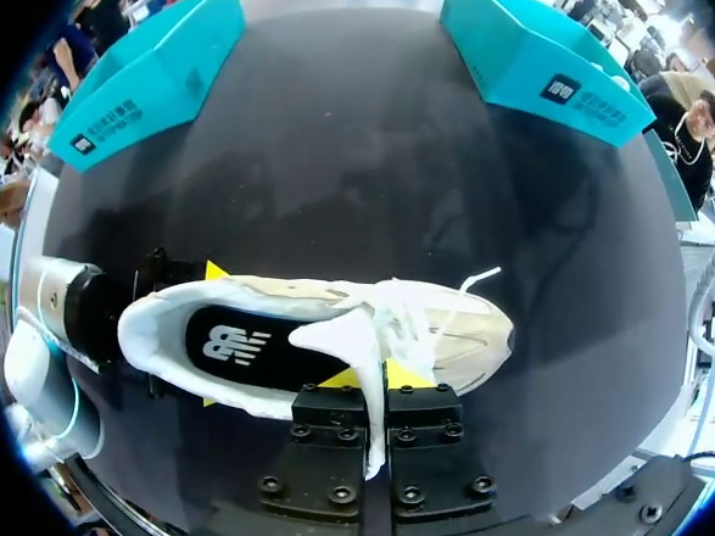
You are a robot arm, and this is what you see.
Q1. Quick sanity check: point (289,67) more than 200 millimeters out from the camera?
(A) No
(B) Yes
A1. B

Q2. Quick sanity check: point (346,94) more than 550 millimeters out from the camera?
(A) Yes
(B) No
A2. B

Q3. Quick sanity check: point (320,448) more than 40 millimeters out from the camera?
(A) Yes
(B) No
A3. A

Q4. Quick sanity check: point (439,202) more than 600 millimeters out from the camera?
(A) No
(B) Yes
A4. A

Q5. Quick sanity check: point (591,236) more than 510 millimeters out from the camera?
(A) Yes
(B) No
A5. B

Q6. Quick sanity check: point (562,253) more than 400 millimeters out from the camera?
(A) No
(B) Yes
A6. A

